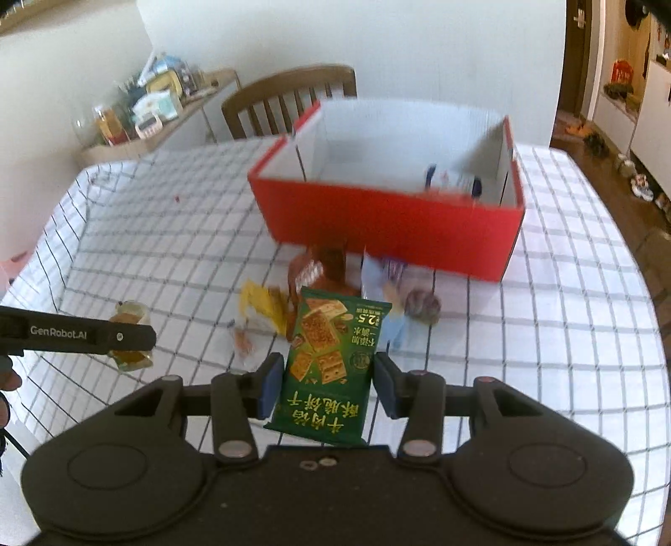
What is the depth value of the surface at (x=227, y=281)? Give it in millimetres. 376 millimetres
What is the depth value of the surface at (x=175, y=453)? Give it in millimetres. 51 millimetres
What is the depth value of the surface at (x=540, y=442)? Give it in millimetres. 50 millimetres
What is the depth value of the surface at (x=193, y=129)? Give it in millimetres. 832 millimetres
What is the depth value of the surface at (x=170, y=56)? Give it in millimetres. 886 millimetres
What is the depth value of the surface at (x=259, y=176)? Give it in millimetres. 329 millimetres
